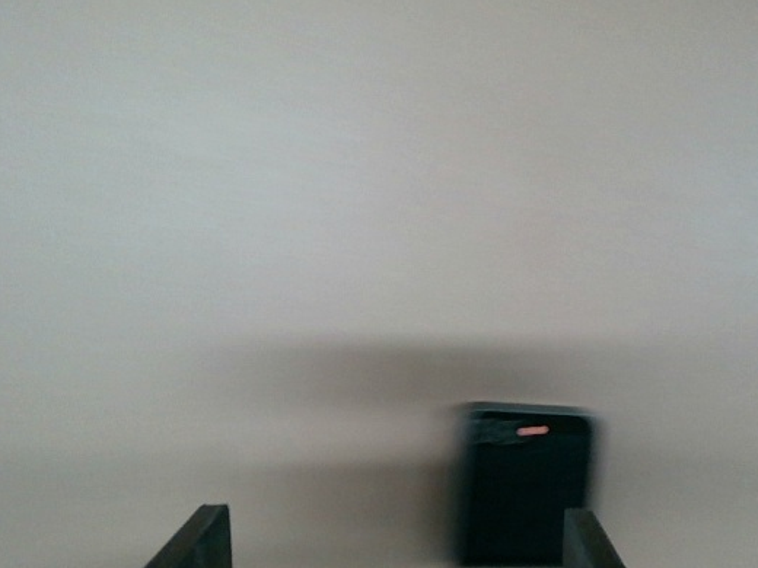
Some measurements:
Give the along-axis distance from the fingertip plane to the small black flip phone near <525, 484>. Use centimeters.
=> Still 10.3 cm.
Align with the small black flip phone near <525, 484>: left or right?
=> The answer is right.
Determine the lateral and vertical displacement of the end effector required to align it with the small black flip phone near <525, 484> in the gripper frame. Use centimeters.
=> You'd move 5.4 cm to the right and 3.2 cm down.
